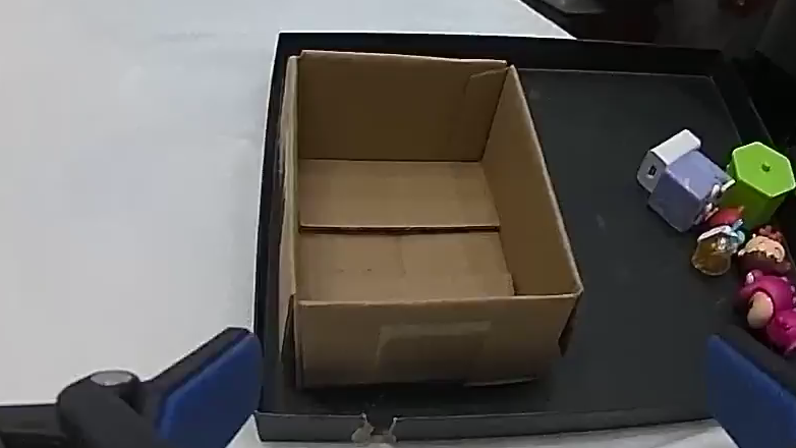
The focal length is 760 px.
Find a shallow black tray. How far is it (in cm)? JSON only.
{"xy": [604, 100], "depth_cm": 63.4}
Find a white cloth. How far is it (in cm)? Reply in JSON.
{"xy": [10, 187], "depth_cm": 47.1}
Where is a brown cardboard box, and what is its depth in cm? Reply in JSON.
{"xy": [422, 252], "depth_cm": 48.4}
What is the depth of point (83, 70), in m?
0.57
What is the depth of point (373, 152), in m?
0.53
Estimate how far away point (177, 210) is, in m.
0.48
